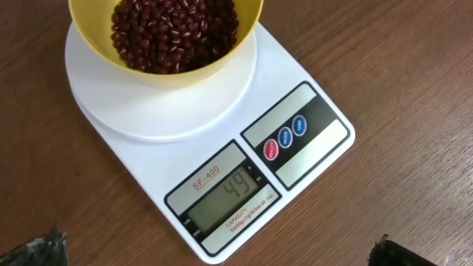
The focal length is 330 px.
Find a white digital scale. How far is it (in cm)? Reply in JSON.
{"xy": [224, 143], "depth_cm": 24.2}
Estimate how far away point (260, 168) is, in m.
0.242
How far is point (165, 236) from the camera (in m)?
0.249
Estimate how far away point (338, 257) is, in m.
0.247
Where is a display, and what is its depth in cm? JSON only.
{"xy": [237, 187], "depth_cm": 23.9}
